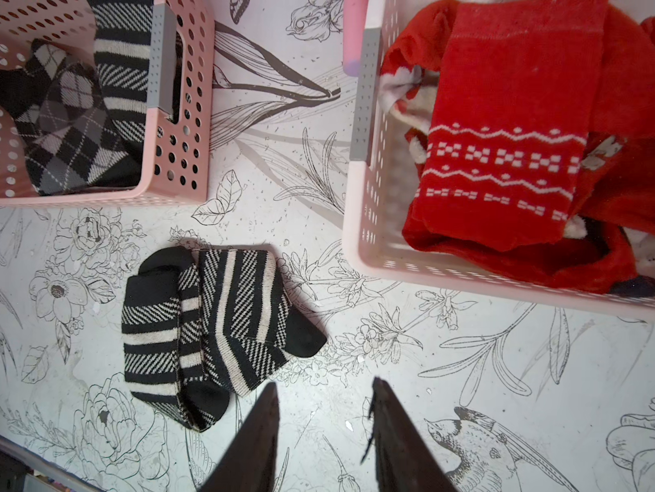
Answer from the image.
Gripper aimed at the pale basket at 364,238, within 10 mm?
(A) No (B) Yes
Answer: (A) No
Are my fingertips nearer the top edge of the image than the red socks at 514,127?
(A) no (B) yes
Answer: (A) no
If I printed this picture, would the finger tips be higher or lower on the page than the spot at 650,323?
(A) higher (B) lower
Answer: (B) lower
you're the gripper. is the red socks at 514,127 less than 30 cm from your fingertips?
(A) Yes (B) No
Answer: (A) Yes
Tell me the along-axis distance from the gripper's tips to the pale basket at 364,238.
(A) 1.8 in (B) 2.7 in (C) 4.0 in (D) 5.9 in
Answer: (C) 4.0 in
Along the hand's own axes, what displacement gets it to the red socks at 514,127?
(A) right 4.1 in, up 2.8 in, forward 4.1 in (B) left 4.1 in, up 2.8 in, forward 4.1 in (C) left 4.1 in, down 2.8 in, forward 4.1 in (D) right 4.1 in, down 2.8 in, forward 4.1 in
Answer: (A) right 4.1 in, up 2.8 in, forward 4.1 in
